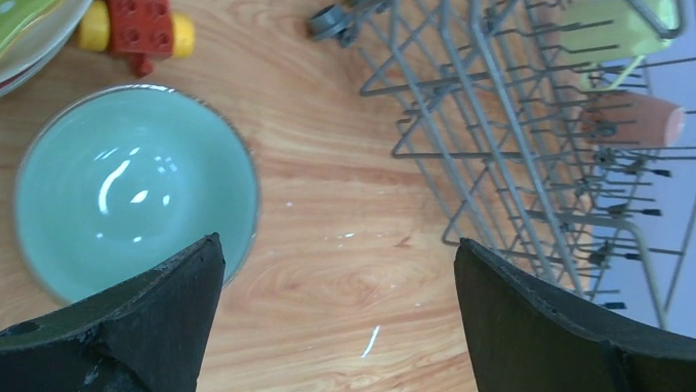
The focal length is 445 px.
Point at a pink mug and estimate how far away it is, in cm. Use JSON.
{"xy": [634, 118], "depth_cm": 56.3}
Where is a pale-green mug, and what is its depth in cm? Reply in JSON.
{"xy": [613, 24], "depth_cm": 49.7}
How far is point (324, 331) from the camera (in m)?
0.376
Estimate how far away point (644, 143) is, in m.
0.561
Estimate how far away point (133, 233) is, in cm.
24.6
